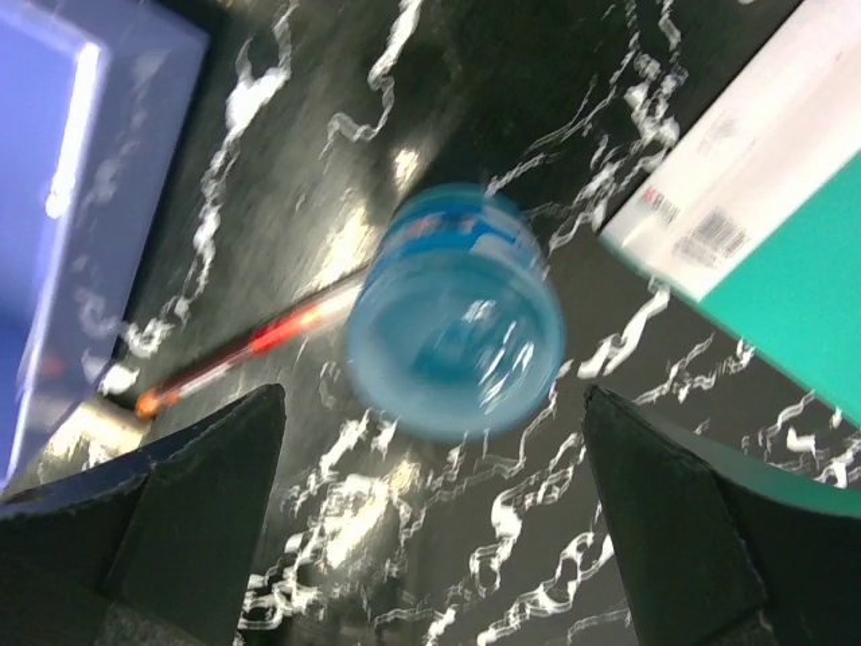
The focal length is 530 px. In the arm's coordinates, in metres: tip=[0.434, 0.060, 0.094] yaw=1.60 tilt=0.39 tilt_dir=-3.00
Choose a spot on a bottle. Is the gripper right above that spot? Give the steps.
Bottle: pixel (455, 329)
Spot straight below the gripper: (431, 378)
Offset right in the picture ≈ 0.008 m
Offset up in the picture ≈ 0.019 m
Picture right, in the arm's axes = (cos(yaw), sin(yaw)) = (cos(1.60), sin(1.60)) = (-0.029, 1.000)
Picture up, in the arm's axes = (-sin(yaw), cos(yaw)) = (-1.000, -0.029)
Move = offset right × picture right + offset up × picture up = 0.008 × (-0.029, 1.000) + 0.019 × (-1.000, -0.029) = (-0.019, 0.007) m
New position = tip + move = (0.434, 0.060) + (-0.019, 0.007) = (0.415, 0.067) m
Length of the move = √((-0.019)² + 0.007²) = 0.02025 m
Lined up (within 0.02 m)? 0.02025 ≥ 0.02, so no
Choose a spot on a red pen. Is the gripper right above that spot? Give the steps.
Red pen: pixel (330, 303)
Spot straight below the gripper: (431, 378)
Offset right in the picture ≈ -0.047 m
Offset up in the picture ≈ -0.009 m, after correcting for the viewing angle (in raw pixels, the point is above the landing spot)
Picture right, in the arm's axes = (cos(yaw), sin(yaw)) = (cos(1.60), sin(1.60)) = (-0.029, 1.000)
Picture up, in the arm's axes = (-sin(yaw), cos(yaw)) = (-1.000, -0.029)
Move = offset right × picture right + offset up × picture up = -0.047 × (-0.029, 1.000) + (-0.009) × (-1.000, -0.029) = (0.010, -0.047) m
New position = tip + move = (0.434, 0.060) + (0.010, -0.047) = (0.444, 0.013) m
Length of the move = √(0.010² + (-0.047)²) = 0.048 m
Lined up (within 0.02 m)? 0.048 ≥ 0.02, so no
